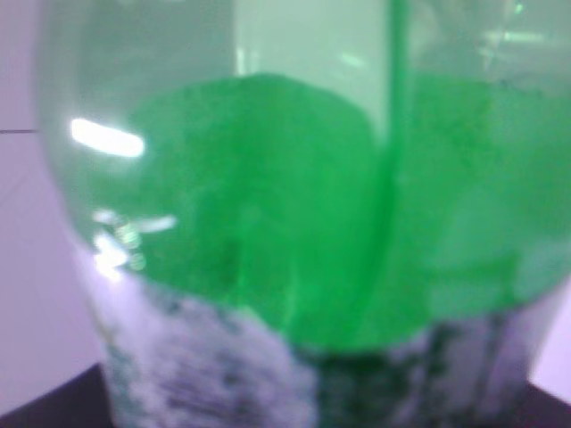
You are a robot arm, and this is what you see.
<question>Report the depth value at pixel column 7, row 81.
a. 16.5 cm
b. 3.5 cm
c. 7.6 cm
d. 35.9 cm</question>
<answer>d</answer>
